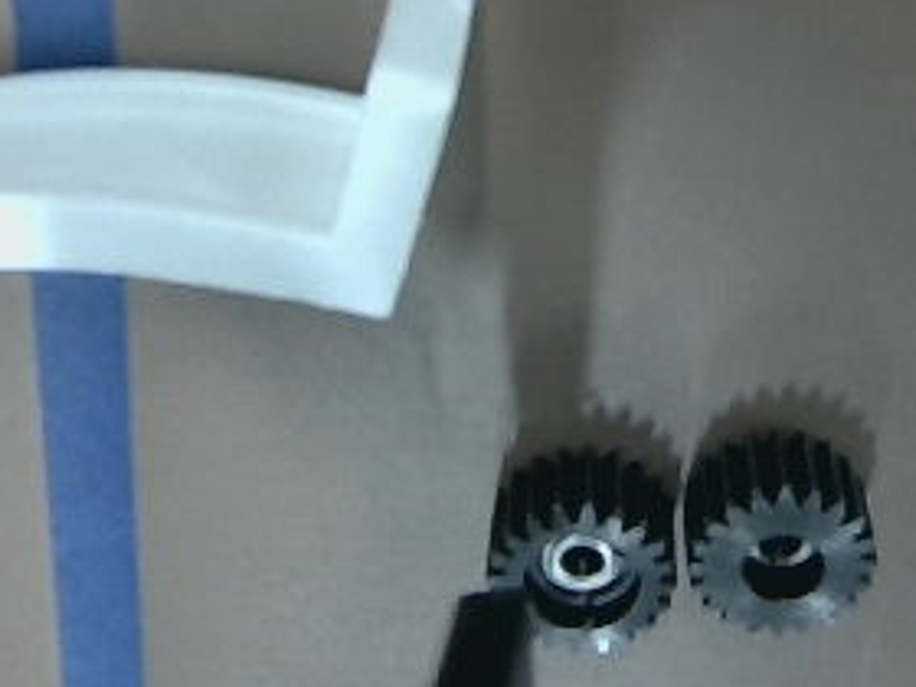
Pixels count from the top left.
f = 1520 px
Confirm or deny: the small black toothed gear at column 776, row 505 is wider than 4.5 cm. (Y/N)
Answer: N
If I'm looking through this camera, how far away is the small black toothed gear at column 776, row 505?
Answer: 0.169 m
